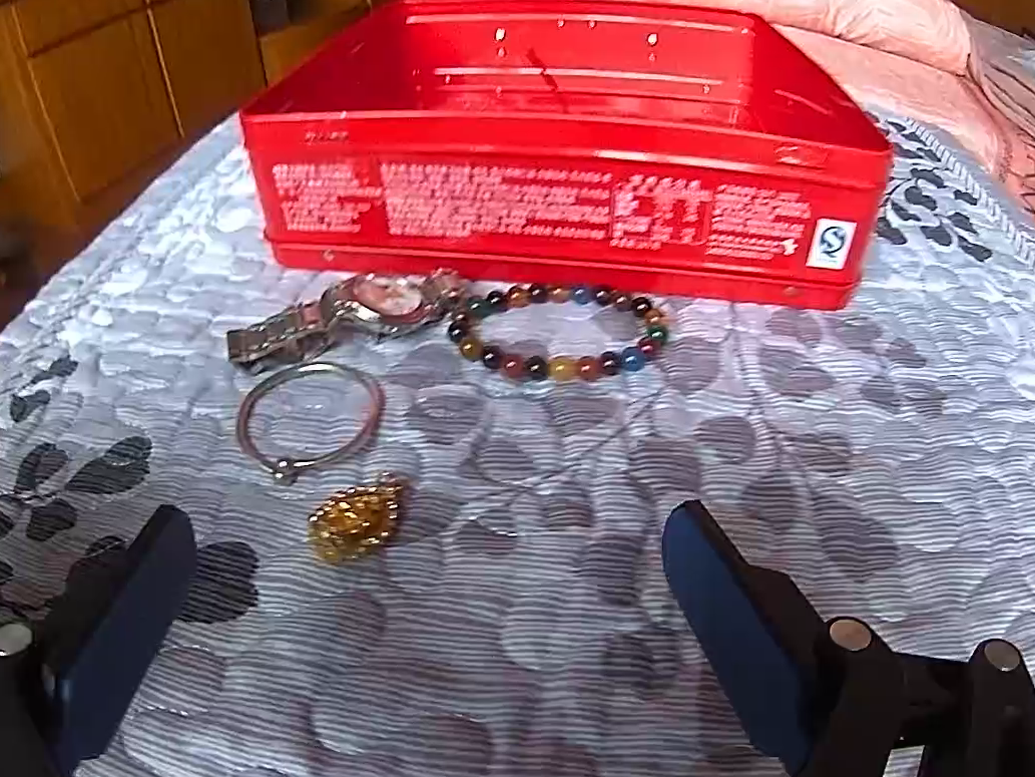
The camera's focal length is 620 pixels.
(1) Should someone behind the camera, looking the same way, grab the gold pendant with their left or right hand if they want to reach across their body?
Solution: Right
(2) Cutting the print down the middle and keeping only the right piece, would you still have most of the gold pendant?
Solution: No
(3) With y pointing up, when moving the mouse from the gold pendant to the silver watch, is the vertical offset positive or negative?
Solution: Positive
